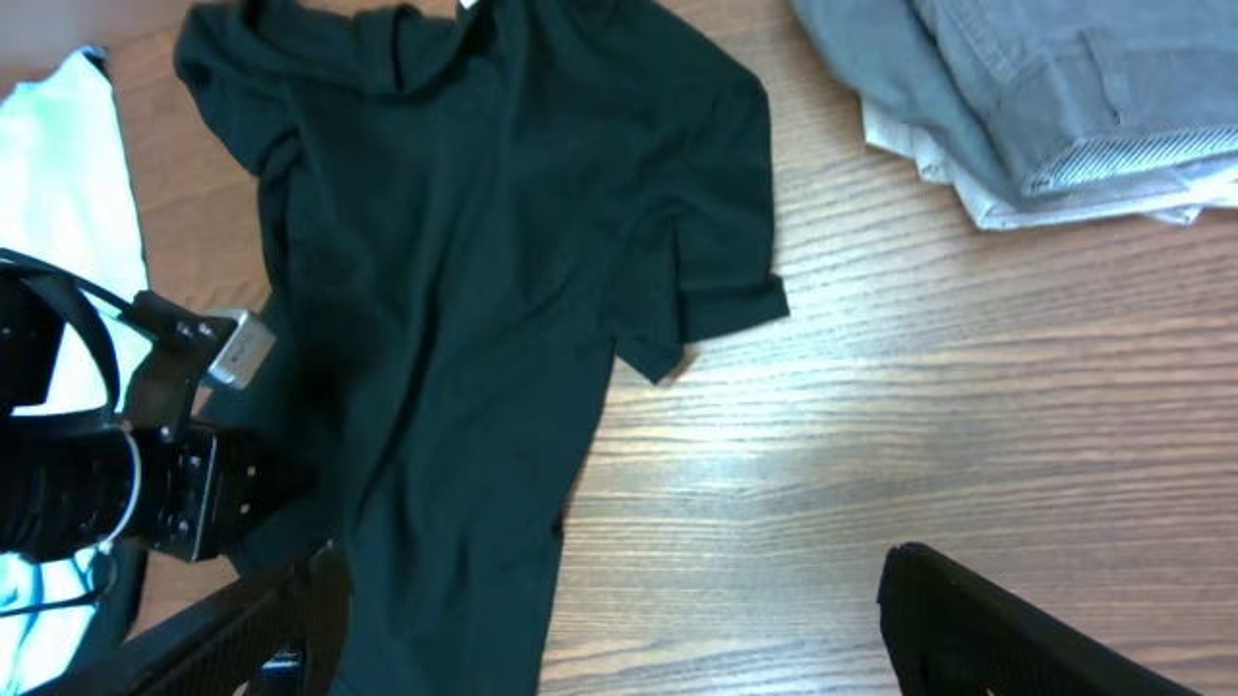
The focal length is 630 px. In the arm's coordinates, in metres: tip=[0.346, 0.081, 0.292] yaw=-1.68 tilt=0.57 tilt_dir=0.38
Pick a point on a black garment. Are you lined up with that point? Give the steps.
Black garment: at (509, 155)
Spot straight below the gripper: (756, 435)
Offset right in the image ≈ -0.165 m
Offset up in the image ≈ 0.188 m
Image right, in the arm's axes = (cos(yaw), sin(yaw)) = (cos(-1.68), sin(-1.68)) = (-0.109, -0.994)
Image up, in the arm's axes = (-sin(yaw), cos(yaw)) = (0.994, -0.109)
Move = offset right × image right + offset up × image up = -0.165 × (-0.109, -0.994) + 0.188 × (0.994, -0.109) = (0.205, 0.144) m
New position = tip + move = (0.346, 0.081) + (0.205, 0.144) = (0.551, 0.225) m
Length of the move = √(0.205² + 0.144²) = 0.251 m
Lined up (within 0.02 m)? 0.251 ≥ 0.02, so no
